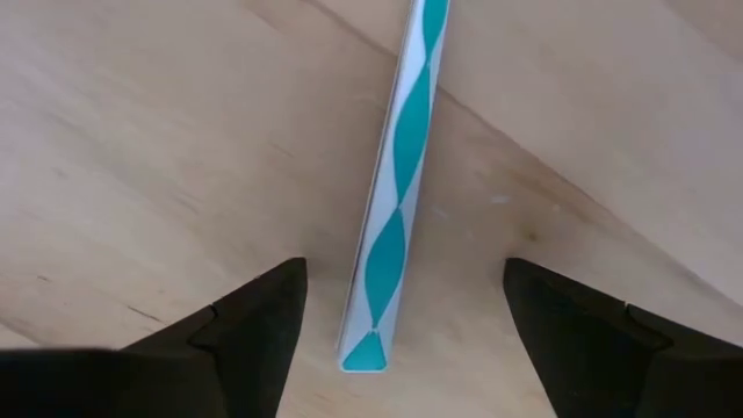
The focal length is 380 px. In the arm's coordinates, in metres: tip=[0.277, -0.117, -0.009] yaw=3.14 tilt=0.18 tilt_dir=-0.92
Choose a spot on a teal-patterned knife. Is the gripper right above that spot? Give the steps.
Teal-patterned knife: at (365, 346)
Spot straight below the gripper: (409, 278)
Gap right in the image ≈ -0.012 m
Gap up in the image ≈ -0.017 m
Image right, in the arm's axes = (cos(yaw), sin(yaw)) = (cos(3.14), sin(3.14)) = (-1.000, 0.002)
Image up, in the arm's axes = (-sin(yaw), cos(yaw)) = (-0.002, -1.000)
Move = gap right × image right + gap up × image up = -0.012 × (-1.000, 0.002) + (-0.017) × (-0.002, -1.000) = (0.012, 0.017) m
Goal = tip + move = (0.277, -0.117) + (0.012, 0.017) = (0.289, -0.100) m
Distance to move = √(0.012² + 0.017²) = 0.021 m
Lined up (within 0.02 m)? 0.021 ≥ 0.02, so no
